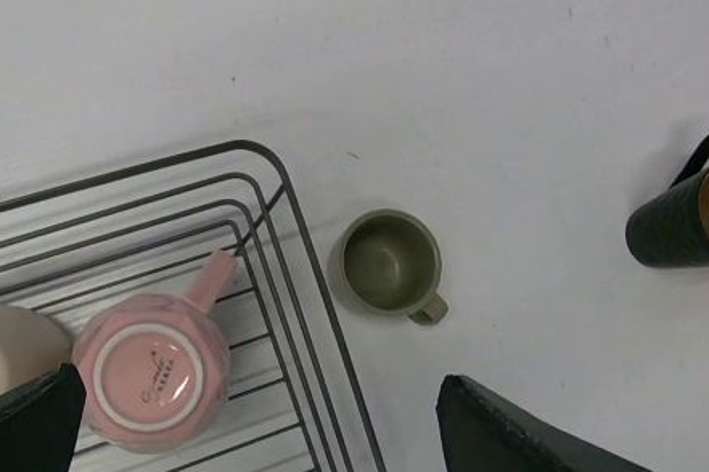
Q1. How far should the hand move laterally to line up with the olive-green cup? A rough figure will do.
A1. 7 cm to the right

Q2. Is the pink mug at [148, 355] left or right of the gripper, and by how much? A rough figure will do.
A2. 5 cm to the left

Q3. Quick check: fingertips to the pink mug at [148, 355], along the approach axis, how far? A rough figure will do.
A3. 8 cm

